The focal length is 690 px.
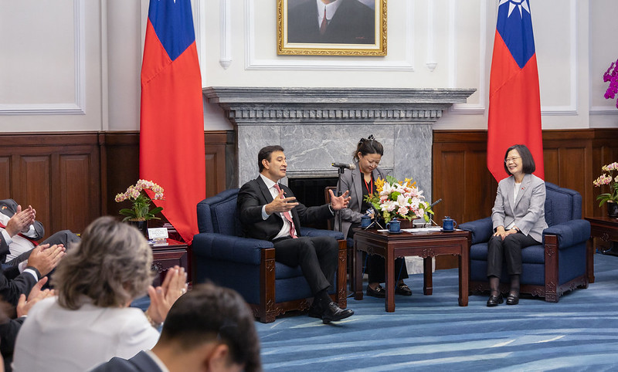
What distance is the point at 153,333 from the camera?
1.83 metres

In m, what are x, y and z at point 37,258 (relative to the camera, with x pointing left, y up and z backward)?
(1.26, -0.34, -3.21)

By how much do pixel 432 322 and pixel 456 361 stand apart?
867mm

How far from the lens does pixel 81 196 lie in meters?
6.02

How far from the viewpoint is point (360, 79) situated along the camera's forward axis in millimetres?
6543

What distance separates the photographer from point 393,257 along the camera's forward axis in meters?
5.03

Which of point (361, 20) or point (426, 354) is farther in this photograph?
point (361, 20)

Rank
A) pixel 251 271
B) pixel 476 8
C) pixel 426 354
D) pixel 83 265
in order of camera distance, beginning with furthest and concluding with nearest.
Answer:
pixel 476 8, pixel 251 271, pixel 426 354, pixel 83 265

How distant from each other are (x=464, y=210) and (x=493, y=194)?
337mm

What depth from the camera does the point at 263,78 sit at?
20.6ft

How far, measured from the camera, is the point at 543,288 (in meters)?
5.33

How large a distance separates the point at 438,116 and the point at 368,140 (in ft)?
3.97

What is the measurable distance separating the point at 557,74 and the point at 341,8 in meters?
2.34

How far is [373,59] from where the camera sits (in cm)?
658

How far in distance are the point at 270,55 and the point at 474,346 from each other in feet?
10.9

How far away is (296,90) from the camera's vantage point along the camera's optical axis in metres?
6.11

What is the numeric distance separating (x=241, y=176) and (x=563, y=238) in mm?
2741

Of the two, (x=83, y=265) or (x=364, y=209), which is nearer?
(x=83, y=265)

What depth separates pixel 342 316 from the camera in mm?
4652

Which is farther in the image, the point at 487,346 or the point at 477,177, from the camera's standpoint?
the point at 477,177

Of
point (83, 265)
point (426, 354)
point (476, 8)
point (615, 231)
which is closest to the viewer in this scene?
point (83, 265)

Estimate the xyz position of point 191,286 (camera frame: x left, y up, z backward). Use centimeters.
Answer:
(97, -83, -567)

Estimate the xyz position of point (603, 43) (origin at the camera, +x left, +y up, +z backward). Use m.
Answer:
(-3.18, 1.54, -7.46)
